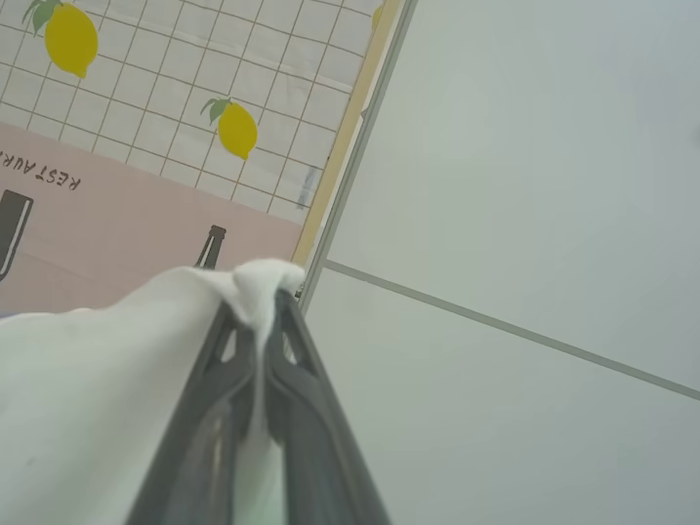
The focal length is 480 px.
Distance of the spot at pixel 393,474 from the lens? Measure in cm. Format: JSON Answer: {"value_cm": 80.9}
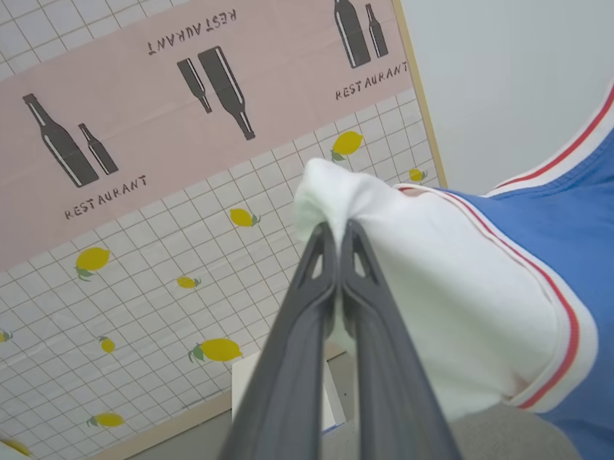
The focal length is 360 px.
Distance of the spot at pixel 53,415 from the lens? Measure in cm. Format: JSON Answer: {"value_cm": 89.3}
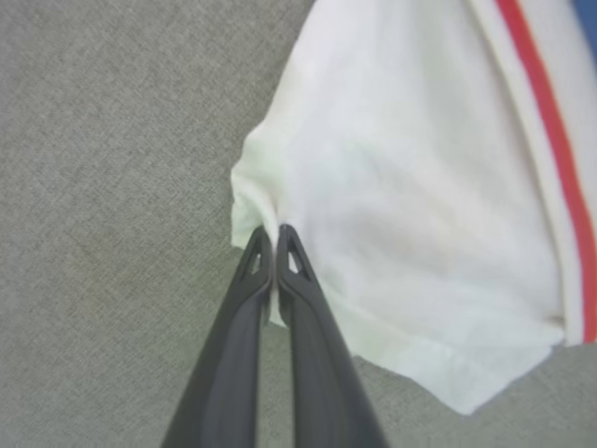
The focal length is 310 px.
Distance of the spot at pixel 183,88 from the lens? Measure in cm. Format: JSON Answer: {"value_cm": 8.6}
